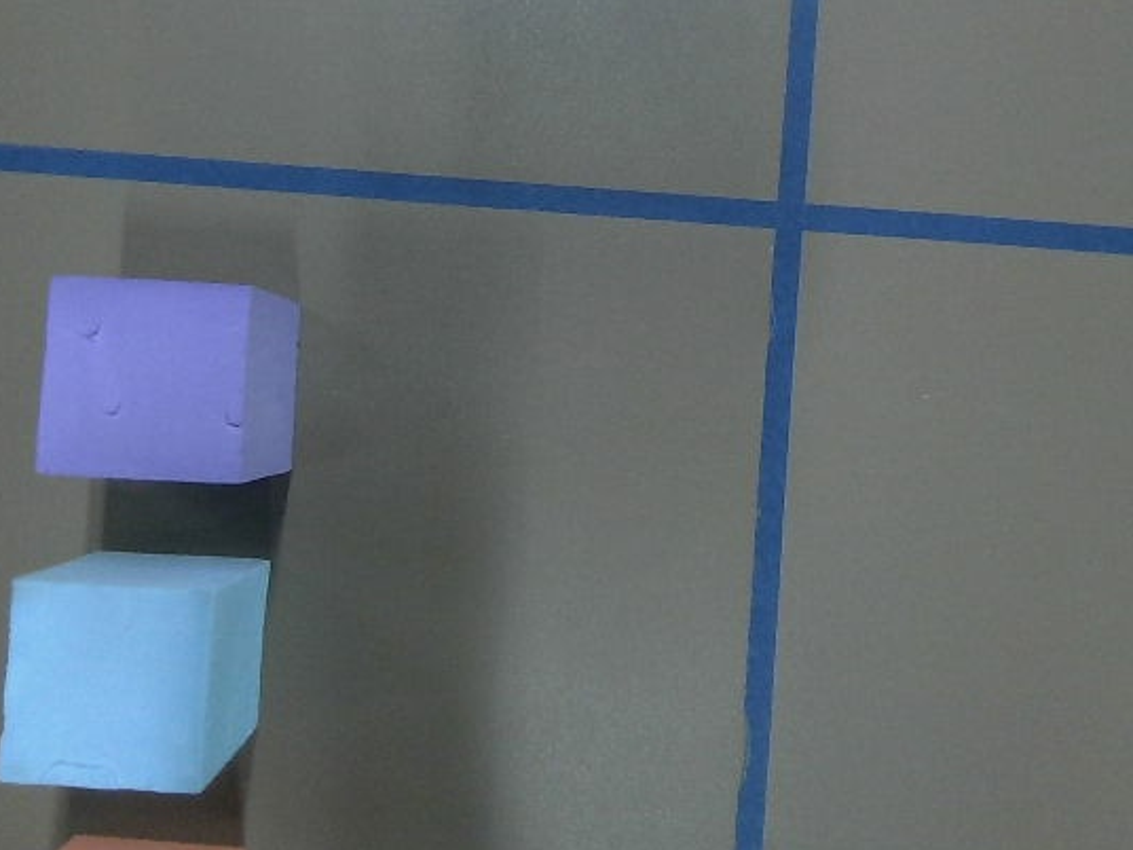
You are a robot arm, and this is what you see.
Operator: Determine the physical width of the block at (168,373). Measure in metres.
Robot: Best guess: 0.079 metres.
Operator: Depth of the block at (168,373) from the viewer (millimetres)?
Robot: Roughly 293 millimetres from the viewpoint.
